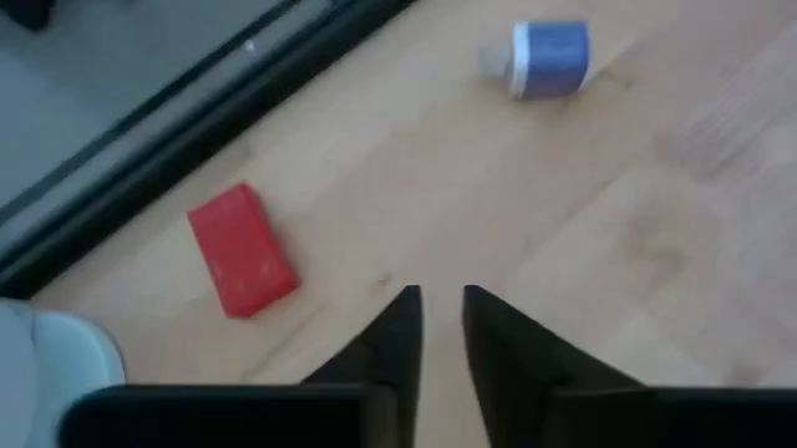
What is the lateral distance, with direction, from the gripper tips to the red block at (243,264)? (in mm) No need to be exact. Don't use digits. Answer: eighty-five millimetres to the left
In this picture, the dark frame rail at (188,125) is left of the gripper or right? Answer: left
